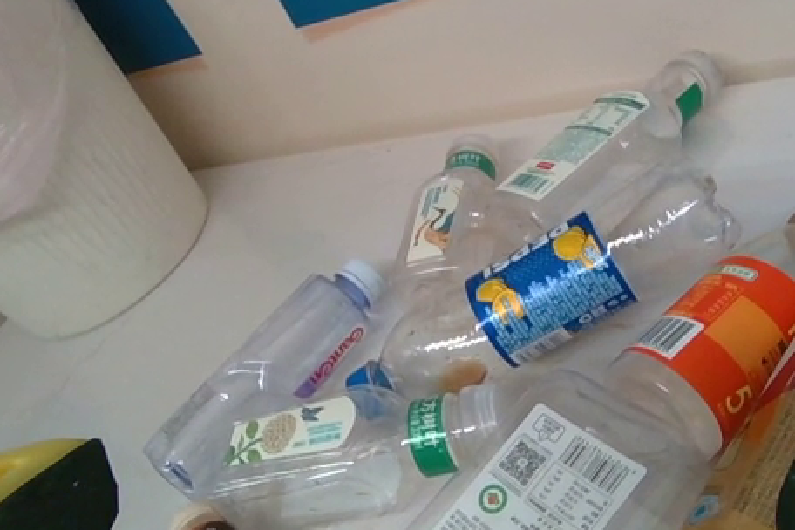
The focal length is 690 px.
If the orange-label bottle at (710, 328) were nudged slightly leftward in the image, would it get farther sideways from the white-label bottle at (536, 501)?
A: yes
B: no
B
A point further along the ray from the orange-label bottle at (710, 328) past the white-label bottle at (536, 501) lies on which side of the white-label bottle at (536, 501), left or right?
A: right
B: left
B
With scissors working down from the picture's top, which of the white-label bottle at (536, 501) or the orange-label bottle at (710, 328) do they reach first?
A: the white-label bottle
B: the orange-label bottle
B
